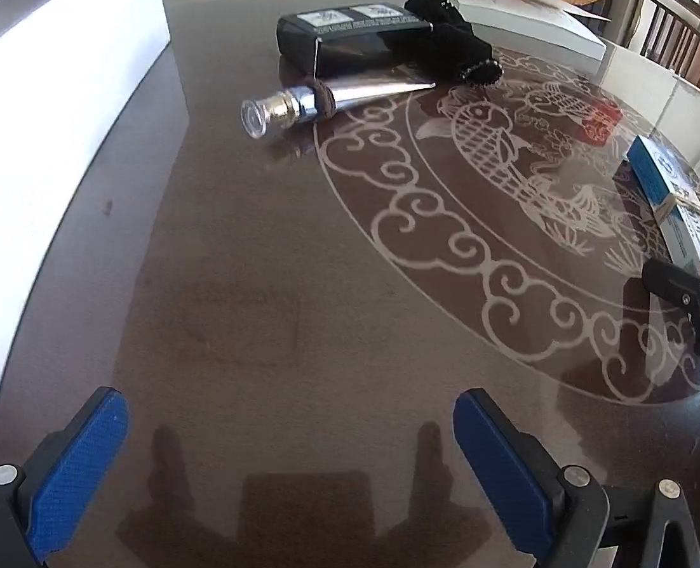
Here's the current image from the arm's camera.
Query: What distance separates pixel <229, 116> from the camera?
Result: approximately 21.5 centimeters
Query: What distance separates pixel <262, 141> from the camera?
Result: approximately 20.3 centimeters
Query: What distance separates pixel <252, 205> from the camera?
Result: approximately 17.6 centimeters
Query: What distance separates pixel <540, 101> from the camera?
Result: approximately 26.3 centimeters
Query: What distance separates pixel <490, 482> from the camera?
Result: approximately 8.8 centimeters
